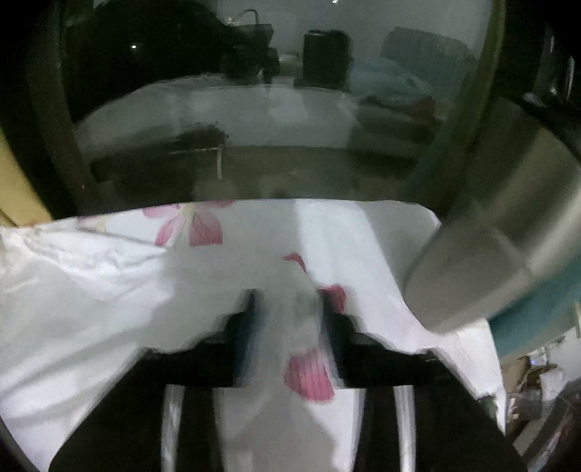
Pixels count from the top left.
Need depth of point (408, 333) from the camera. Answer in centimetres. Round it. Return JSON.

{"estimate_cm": 13}

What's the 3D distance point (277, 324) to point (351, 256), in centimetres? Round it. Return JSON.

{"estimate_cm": 7}

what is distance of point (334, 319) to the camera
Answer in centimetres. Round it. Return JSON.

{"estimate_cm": 9}

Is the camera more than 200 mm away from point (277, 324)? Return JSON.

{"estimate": false}

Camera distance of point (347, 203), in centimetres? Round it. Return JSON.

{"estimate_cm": 20}

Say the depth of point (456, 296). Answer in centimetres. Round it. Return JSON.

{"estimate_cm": 10}

